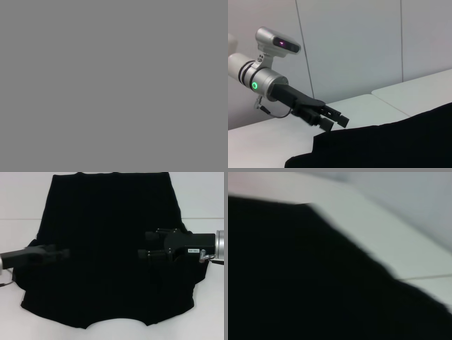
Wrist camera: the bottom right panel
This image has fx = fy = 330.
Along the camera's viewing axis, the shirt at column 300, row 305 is 42.0 centimetres out.
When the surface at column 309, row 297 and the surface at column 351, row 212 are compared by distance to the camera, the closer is the surface at column 309, row 297.
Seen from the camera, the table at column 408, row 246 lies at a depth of 81.8 centimetres.
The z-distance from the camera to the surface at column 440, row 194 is 101.1 centimetres.
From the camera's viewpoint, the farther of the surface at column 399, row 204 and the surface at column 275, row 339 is the surface at column 399, row 204.
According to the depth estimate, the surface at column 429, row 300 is 58.2 centimetres from the camera.
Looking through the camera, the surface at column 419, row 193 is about 106.0 centimetres away.
